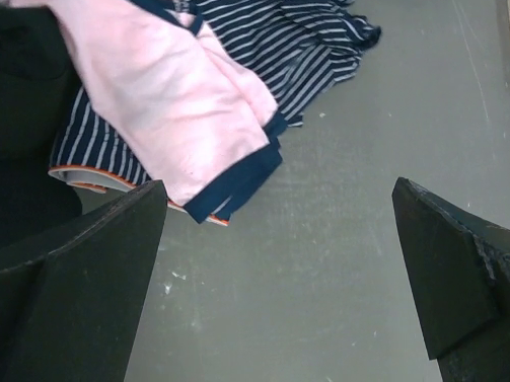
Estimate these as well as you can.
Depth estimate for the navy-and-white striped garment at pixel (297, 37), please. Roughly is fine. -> 277 mm.
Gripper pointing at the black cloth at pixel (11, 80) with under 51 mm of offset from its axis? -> No.
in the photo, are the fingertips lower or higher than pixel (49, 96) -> Lower.
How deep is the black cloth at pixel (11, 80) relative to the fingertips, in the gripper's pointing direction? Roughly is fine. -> 49 mm.
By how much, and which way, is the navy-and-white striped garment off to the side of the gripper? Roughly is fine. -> 13 mm right.
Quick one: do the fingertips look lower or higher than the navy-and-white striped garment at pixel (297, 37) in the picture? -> Lower.
